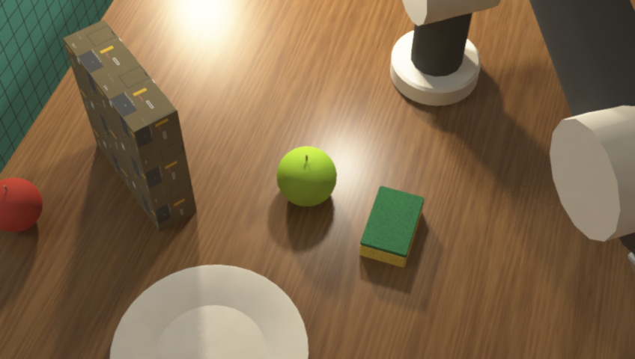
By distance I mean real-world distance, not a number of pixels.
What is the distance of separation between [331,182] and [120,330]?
31.1 centimetres

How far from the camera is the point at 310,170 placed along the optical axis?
108.7 centimetres

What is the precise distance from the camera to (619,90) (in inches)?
26.01

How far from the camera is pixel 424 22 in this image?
110.7cm

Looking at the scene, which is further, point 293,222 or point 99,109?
point 293,222

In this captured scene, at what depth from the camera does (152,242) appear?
110.6 centimetres

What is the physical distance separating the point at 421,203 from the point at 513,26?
15.04 inches

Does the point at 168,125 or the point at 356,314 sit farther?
the point at 356,314

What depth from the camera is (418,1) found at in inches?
43.48

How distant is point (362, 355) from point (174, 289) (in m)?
0.238

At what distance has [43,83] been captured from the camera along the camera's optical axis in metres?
1.688

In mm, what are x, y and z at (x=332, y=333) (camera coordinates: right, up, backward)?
(18, -182, -1036)

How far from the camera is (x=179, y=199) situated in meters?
1.089

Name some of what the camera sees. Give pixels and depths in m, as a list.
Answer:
- sponge (392,226): 1.086 m

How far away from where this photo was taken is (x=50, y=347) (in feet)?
3.358

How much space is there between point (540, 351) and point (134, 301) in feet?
1.575

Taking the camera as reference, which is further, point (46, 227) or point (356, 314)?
point (46, 227)

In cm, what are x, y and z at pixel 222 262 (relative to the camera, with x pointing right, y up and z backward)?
(-11.8, -10.3, -109.1)
